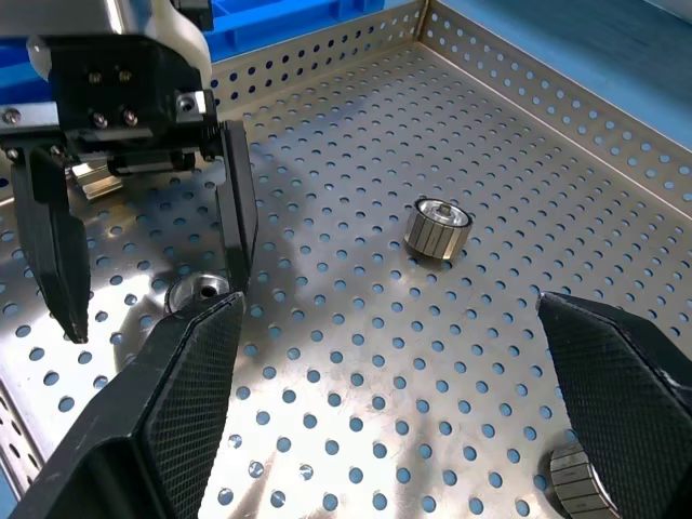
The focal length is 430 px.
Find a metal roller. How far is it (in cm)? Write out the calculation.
Pixel: (438, 227)
Edges: (409, 218), (466, 239)
Size in pixels = √((466 − 409)² + (239 − 218)²) = 61 px
Real size ≈ 3.4 cm
Distance from the camera = focal length × real size ÷ size in pixels = 430 × 3.4 ÷ 61 = 24.0 cm
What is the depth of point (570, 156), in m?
0.34
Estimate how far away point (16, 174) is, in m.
0.15
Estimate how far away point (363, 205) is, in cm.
27.5
